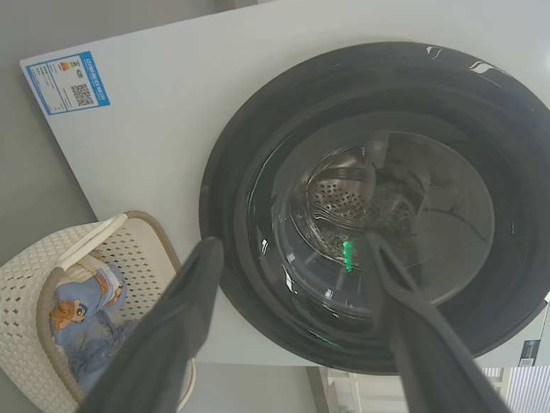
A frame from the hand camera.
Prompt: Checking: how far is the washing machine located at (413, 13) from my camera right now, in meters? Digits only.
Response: 0.340

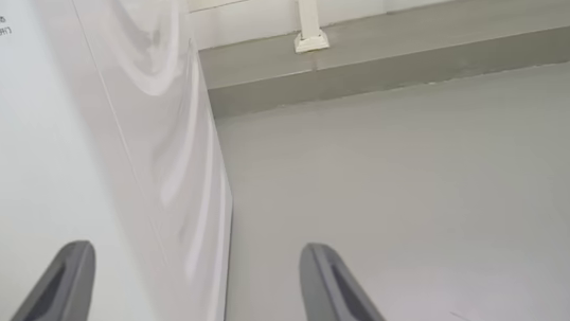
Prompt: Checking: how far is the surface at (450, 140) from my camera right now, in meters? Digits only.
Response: 0.970

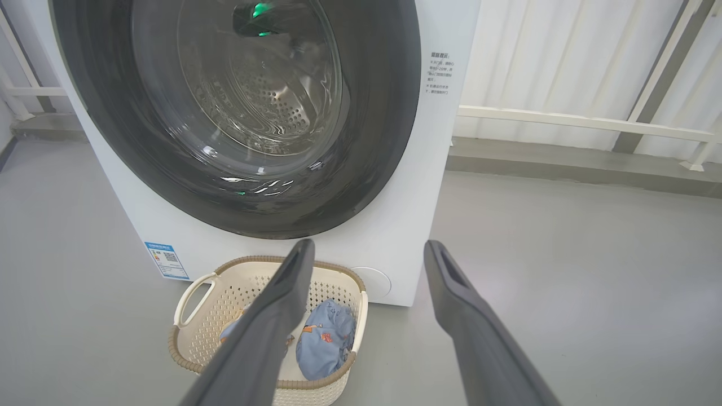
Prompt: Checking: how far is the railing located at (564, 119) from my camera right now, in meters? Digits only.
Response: 1.179

